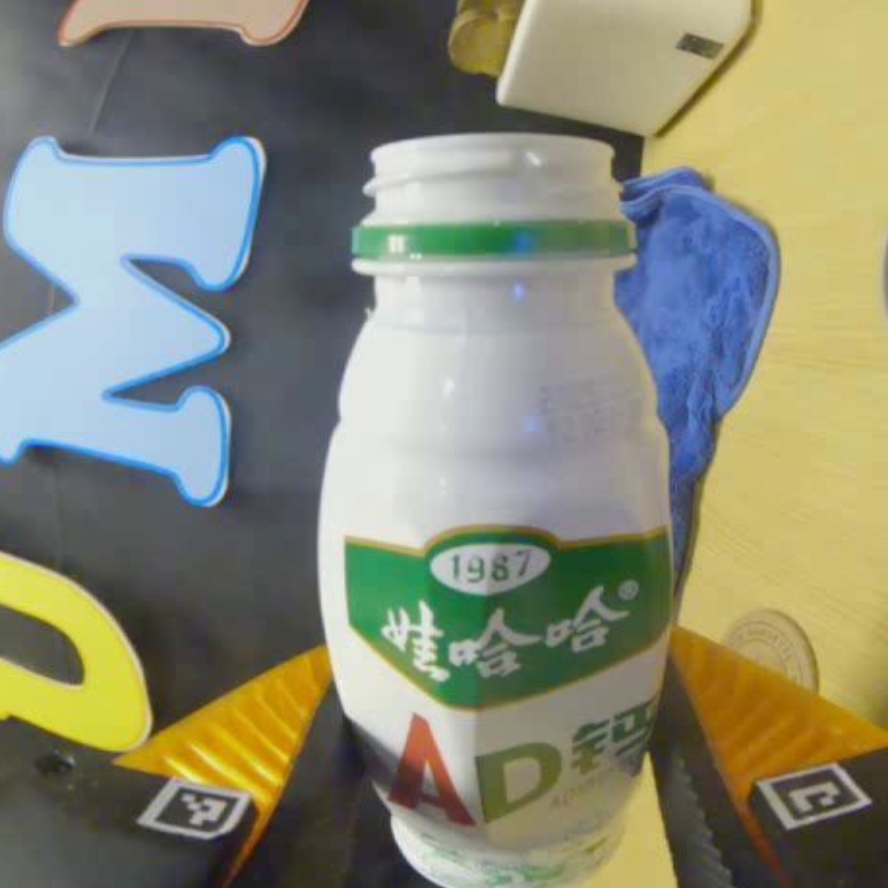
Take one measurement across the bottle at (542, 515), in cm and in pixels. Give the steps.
Real size ≈ 5.2 cm
Opposite edges: (319, 524), (667, 510)
Apparent size = √((667 - 319)² + (524 - 510)²) = 348 px
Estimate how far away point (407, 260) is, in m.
0.081
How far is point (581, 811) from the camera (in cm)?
9.3
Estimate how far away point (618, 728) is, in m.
0.090
